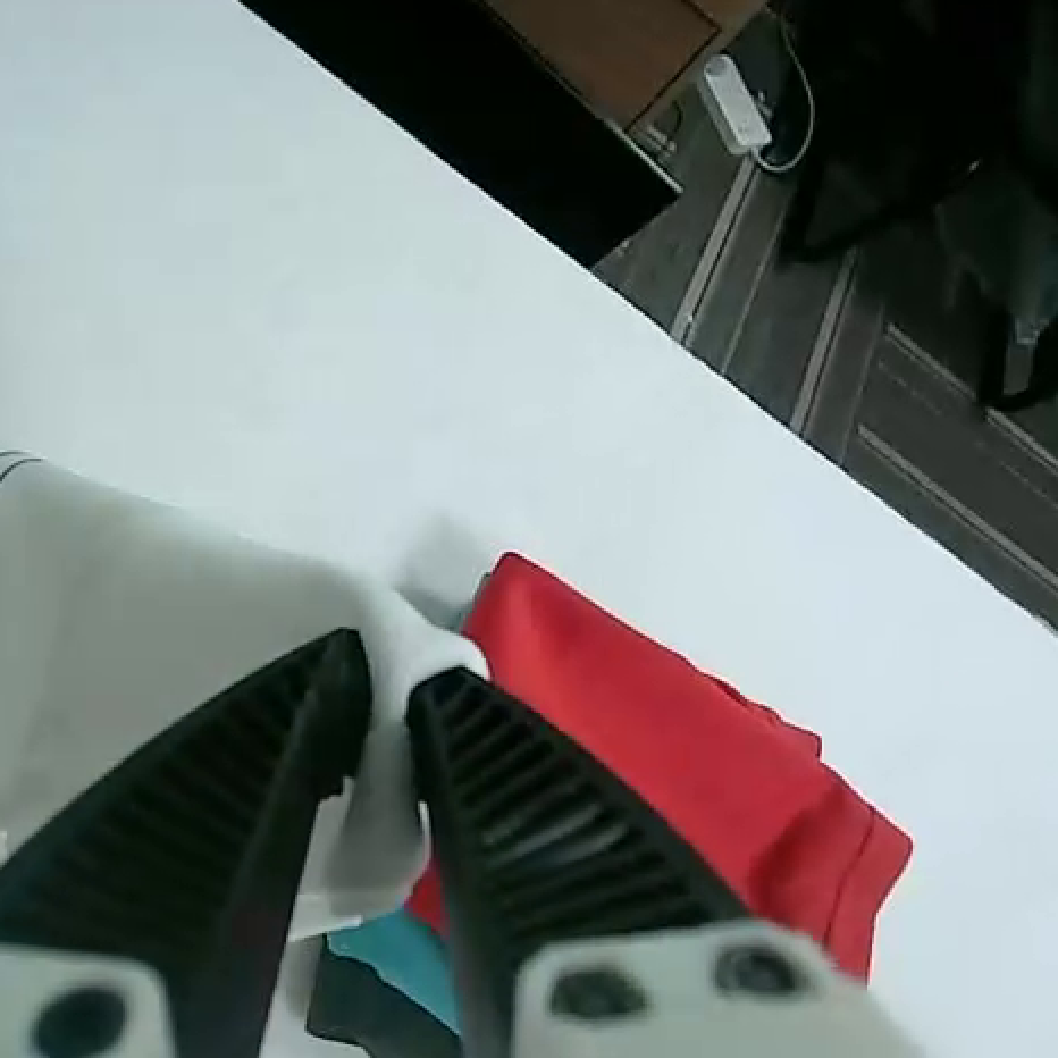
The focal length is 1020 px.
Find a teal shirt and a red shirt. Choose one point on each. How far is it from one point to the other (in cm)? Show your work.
Teal shirt: pixel (380, 947), depth ≈ 30.3 cm
Red shirt: pixel (666, 739), depth ≈ 35.3 cm
Gap across the image ≈ 10.8 cm
Depth gap = 35.3 − 30.3 = 5.0 cm
Straight-line distance = √(gap across the image² + depth gap²) = √(10.8² + 5.0²) = 11.9 cm
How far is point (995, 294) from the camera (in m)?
2.025
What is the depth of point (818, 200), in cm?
186.3
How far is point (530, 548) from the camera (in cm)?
42.0
